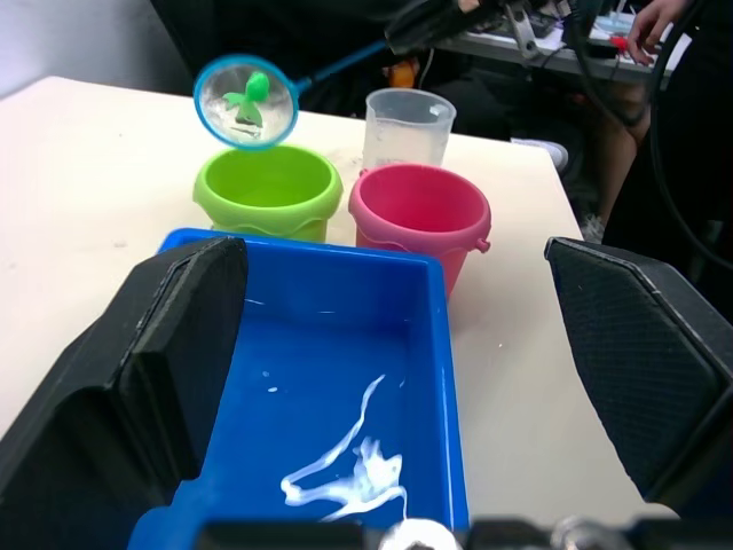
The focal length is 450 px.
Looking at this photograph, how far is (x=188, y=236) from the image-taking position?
0.30m

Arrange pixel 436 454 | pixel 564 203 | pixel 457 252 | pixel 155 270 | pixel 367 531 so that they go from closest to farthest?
pixel 367 531
pixel 155 270
pixel 436 454
pixel 457 252
pixel 564 203

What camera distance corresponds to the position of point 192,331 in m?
0.07

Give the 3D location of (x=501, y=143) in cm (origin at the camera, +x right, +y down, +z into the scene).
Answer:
(20.6, -19.2, 67.5)

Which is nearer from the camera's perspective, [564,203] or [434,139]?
[434,139]

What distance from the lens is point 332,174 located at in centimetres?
36.2

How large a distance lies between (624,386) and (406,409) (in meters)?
0.23

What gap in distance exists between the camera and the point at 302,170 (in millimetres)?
392

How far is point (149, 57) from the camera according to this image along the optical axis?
0.88 metres

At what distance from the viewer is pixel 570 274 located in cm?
9.1

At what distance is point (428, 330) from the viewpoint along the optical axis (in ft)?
0.89

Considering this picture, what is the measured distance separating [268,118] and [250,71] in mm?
37

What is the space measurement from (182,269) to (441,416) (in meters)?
0.18

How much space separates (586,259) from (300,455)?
0.22m

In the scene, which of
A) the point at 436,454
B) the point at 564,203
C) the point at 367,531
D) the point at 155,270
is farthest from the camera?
the point at 564,203

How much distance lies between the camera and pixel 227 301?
8.5 centimetres

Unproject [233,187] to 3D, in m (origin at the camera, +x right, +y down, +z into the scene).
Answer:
(-0.107, -0.069, 0.370)

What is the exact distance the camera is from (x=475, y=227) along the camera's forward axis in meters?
0.33

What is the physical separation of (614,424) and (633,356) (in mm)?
14

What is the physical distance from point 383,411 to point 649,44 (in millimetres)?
775

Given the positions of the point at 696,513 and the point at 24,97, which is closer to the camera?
the point at 696,513

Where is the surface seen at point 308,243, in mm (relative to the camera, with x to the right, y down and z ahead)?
(-39, -20, 315)

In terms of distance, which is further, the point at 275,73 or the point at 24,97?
the point at 24,97
